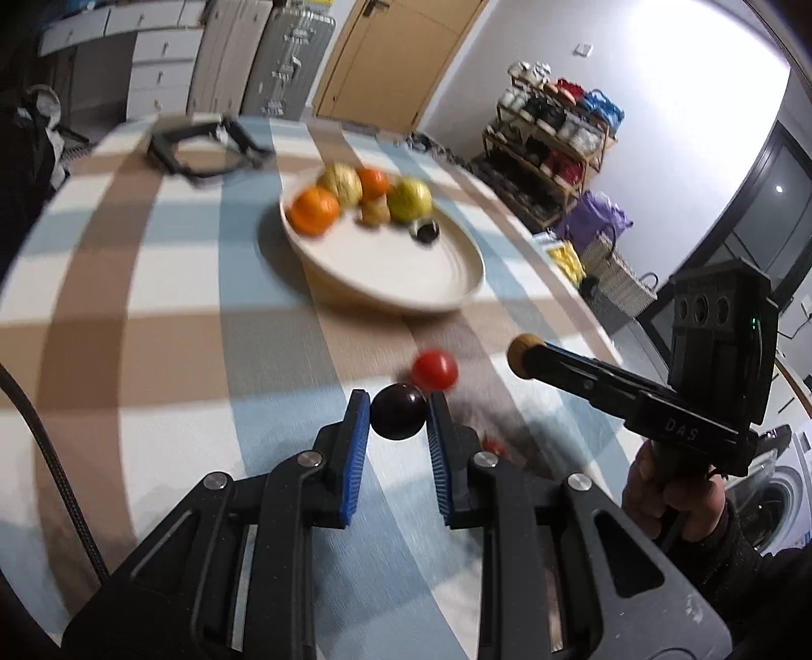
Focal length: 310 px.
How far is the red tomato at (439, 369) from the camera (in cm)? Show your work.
Physical span: about 3.1 cm
Edge pixels: (410, 370), (457, 369)
Span in the image = sqrt((457 - 410)^2 + (370 - 369)^2) = 47 px
Distance from the camera = focal length * physical span / span in the image = 310 * 3.1 / 47 = 20.4 cm
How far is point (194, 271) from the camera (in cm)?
18.5
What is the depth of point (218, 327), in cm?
17.0
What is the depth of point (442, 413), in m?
0.103
